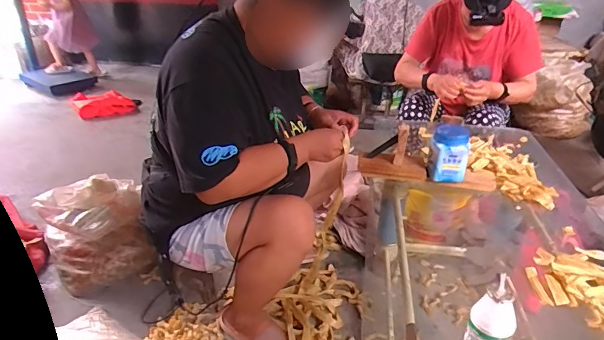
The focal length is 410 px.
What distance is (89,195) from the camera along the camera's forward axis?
4.073 ft

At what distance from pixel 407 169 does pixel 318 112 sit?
10.60 inches

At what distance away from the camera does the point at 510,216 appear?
108.6cm

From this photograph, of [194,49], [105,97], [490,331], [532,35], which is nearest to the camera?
[490,331]

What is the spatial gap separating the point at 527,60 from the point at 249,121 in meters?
1.047

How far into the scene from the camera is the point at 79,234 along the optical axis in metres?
1.205

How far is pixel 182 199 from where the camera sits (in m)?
0.931

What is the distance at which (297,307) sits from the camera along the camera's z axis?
3.830 feet

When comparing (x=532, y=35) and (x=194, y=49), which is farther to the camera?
(x=532, y=35)

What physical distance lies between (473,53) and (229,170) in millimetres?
1052

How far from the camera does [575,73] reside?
202.2 centimetres

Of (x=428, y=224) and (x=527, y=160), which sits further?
(x=428, y=224)

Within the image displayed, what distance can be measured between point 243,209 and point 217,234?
8.4 cm

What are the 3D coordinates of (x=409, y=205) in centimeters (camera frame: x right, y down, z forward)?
(36.8, 12.2, 140.7)

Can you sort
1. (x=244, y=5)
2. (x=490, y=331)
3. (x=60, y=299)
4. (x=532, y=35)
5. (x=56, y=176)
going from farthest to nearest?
1. (x=56, y=176)
2. (x=532, y=35)
3. (x=60, y=299)
4. (x=244, y=5)
5. (x=490, y=331)

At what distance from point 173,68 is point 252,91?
165 millimetres

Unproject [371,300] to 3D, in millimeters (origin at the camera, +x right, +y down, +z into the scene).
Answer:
(205, 385, 1216)

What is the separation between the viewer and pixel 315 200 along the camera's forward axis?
1251mm

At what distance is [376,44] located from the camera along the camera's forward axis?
6.835 feet

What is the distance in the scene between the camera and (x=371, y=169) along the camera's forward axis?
0.998 m

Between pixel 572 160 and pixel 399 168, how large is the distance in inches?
58.55

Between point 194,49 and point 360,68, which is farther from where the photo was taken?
point 360,68

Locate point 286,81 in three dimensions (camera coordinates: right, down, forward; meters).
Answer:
(-0.039, -0.226, 1.056)
